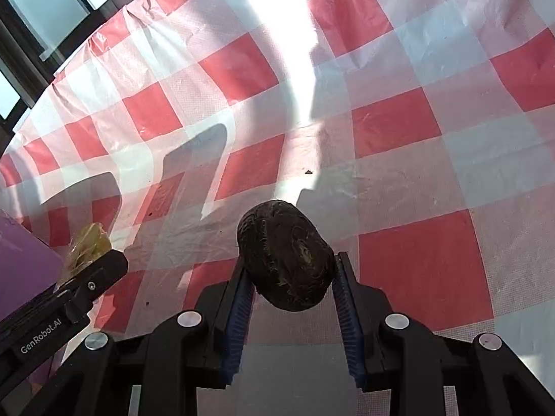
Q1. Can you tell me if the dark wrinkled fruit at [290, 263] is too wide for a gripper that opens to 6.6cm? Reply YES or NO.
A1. NO.

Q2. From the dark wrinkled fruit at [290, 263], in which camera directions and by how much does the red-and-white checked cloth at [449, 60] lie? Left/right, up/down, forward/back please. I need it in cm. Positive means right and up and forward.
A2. 11.5, 11.6, 9.8

